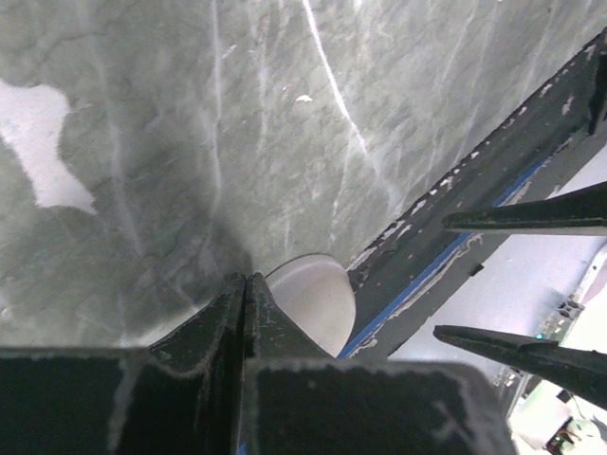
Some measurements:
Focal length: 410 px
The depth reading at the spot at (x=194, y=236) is 126 millimeters.
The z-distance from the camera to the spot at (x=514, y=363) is 146 millimeters.
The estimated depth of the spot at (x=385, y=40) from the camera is 139 millimeters.
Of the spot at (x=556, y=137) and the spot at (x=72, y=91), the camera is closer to the spot at (x=72, y=91).
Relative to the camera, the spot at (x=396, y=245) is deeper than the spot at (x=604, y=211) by 82 millimeters.
